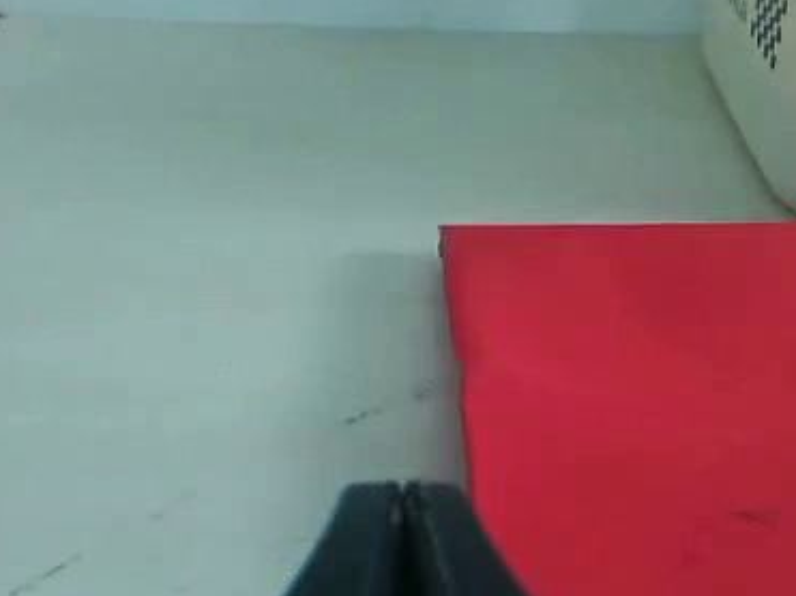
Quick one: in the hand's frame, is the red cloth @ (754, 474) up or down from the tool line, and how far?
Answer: Down 11.1 cm.
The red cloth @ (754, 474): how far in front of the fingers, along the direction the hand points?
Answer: Approximately 20.2 cm.
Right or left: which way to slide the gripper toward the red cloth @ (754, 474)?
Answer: Right.
